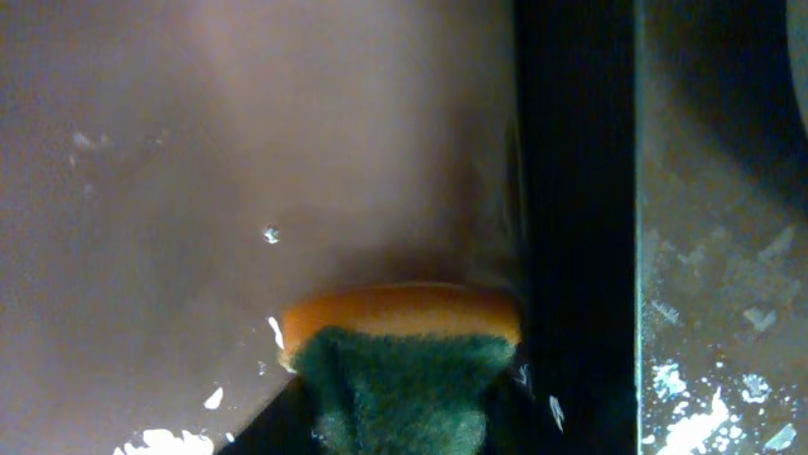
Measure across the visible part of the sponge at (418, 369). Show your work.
Real size ≈ 4.3 cm
Edges: (291, 369), (504, 369)
Size in the image = 504 - 291 = 213 px
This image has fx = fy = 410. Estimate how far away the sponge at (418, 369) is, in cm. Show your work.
Distance = focal length · real size / size in the image = 410 · 4.3 / 213 = 8.3 cm
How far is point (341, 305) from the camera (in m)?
0.088
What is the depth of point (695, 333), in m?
0.101
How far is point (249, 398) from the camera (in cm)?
10.7
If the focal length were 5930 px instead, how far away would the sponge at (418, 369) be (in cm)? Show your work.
Distance = focal length · real size / size in the image = 5930 · 4.3 / 213 = 119.7 cm
